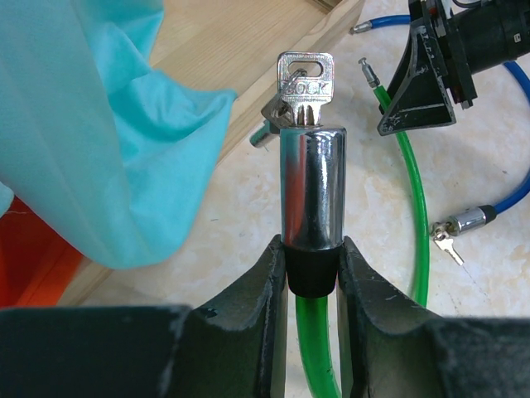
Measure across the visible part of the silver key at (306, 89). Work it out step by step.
True span ~ 1.7 cm
Edges: (279, 89), (333, 89)
Span in the image = 333 - 279 = 54 px
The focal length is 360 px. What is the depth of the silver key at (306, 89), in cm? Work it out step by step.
Distance = focal length * true span / span in the image = 360 * 1.7 / 54 = 11.3 cm
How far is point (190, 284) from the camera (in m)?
0.334
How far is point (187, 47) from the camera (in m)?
0.431
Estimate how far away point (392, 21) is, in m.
0.519
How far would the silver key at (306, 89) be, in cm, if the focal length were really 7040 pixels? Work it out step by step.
Distance = focal length * true span / span in the image = 7040 * 1.7 / 54 = 221.6 cm
